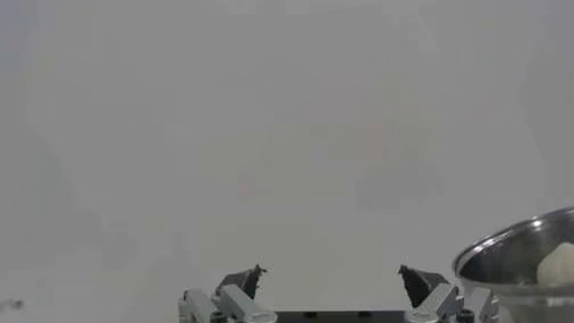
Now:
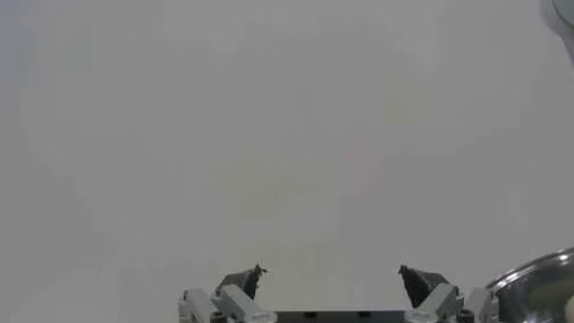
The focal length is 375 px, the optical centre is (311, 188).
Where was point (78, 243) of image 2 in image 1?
[60, 216]
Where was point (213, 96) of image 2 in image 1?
[194, 67]
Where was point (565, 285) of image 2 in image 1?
[537, 248]
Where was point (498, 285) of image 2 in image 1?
[475, 249]
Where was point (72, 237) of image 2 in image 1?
[53, 210]
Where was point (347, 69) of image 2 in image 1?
[330, 40]
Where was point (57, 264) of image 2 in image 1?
[38, 238]
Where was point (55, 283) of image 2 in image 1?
[37, 257]
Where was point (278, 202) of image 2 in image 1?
[261, 174]
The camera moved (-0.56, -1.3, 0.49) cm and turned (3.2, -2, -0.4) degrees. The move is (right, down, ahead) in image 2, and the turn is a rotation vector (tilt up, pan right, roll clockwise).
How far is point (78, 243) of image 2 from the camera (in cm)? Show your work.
Match in image 1: (60, 216)
Lens distortion: small
With the camera's turn undone = (60, 216) rotated by (-3.2, 2, 0.4) degrees = (77, 235)
Parallax in y = 235 − 243 = -8 px, too small to triangulate
Depth ≈ 61.3 cm
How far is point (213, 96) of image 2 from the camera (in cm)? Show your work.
Match in image 1: (194, 67)
Lens distortion: small
With the camera's turn undone = (194, 67) rotated by (-3.2, 2, 0.4) degrees = (211, 90)
Parallax in y = 90 − 96 = -6 px, too small to triangulate
Depth ≈ 63.0 cm
